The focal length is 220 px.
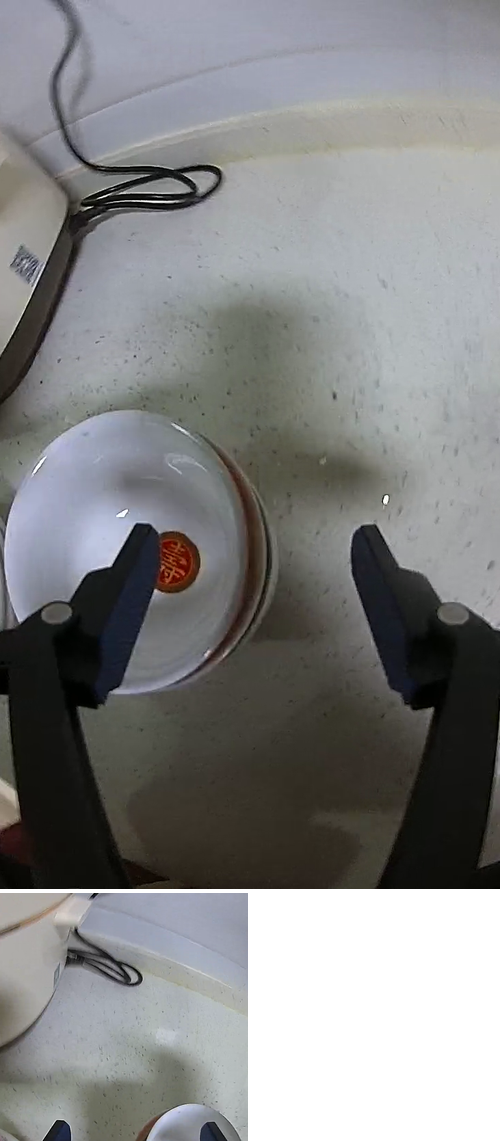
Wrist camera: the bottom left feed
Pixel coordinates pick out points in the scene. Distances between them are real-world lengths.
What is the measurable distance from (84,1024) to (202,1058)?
6.76 inches

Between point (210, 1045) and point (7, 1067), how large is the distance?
0.28m

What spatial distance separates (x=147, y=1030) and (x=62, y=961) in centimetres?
14.3

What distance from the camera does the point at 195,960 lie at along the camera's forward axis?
386mm

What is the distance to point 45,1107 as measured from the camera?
0.19 metres

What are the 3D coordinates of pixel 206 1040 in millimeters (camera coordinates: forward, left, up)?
(323, -130, -34)

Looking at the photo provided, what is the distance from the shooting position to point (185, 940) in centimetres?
36.6

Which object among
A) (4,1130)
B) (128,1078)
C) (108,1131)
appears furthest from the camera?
(128,1078)

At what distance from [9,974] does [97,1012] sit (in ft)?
0.48

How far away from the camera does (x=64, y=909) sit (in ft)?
0.59

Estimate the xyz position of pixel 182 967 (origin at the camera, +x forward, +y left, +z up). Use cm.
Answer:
(39.5, -10.8, 9.7)

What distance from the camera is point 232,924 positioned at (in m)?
0.32

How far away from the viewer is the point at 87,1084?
0.22 meters

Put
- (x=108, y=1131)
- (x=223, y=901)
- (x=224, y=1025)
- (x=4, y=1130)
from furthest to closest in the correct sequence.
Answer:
1. (x=224, y=1025)
2. (x=223, y=901)
3. (x=108, y=1131)
4. (x=4, y=1130)

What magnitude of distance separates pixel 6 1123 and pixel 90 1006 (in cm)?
18.3

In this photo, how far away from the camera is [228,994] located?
405mm

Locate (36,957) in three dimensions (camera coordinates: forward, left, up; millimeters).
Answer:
(183, 78, 57)

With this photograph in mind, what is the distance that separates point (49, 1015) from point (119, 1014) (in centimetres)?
9.5

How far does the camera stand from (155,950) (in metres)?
0.39

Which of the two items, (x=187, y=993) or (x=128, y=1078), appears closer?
(x=128, y=1078)

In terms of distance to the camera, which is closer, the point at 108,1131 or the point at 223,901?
the point at 108,1131

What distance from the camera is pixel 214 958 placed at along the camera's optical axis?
0.38 m

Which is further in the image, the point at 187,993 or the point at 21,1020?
the point at 187,993
